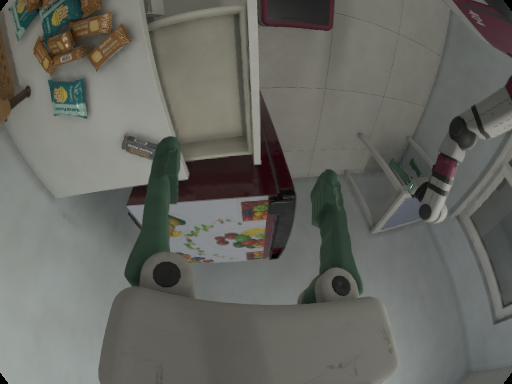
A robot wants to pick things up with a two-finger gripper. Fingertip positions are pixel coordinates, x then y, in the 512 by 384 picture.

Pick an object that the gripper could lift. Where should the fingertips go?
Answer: [[103, 37], [117, 58]]

